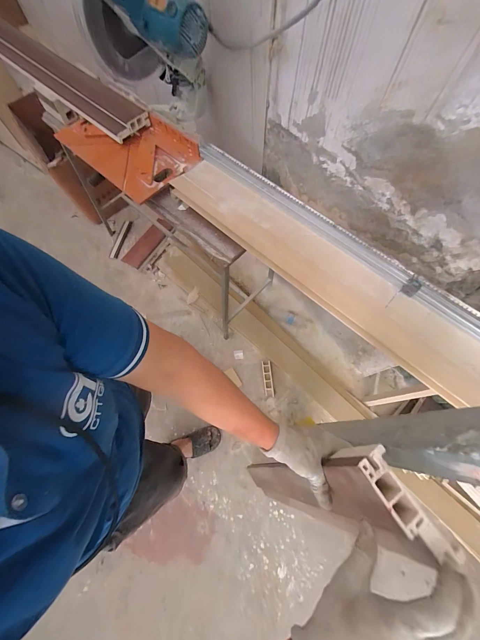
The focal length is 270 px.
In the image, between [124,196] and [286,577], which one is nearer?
[286,577]

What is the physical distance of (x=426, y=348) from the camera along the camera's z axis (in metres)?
0.606

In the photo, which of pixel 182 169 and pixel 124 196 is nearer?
pixel 182 169

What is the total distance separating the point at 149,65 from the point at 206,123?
245 mm

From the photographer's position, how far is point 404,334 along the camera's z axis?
2.033 ft

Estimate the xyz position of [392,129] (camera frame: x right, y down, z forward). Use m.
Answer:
(0.311, -0.387, 0.550)

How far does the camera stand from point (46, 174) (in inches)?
85.14

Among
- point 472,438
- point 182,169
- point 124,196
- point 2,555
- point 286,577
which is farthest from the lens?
point 124,196

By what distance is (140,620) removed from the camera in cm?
104.2

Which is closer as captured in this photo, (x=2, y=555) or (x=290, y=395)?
(x=2, y=555)

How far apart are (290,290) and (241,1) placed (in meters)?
0.995

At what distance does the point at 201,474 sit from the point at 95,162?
1.277m

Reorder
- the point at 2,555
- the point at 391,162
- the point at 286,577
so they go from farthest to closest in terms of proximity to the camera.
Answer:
the point at 286,577, the point at 391,162, the point at 2,555

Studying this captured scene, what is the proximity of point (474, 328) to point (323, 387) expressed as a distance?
2.628ft

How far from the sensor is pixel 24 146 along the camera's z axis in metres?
1.949

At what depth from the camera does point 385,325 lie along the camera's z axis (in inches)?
24.71

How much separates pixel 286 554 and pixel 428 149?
1.417 meters

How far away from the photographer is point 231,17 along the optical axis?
67.2 cm

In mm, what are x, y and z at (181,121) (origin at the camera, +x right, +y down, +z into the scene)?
(-206, -697, 954)

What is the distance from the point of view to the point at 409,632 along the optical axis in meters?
0.227

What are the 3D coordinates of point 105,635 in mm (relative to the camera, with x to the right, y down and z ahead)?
(-495, 1165, 999)

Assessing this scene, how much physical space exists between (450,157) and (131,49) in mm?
920

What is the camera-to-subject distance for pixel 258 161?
0.952m
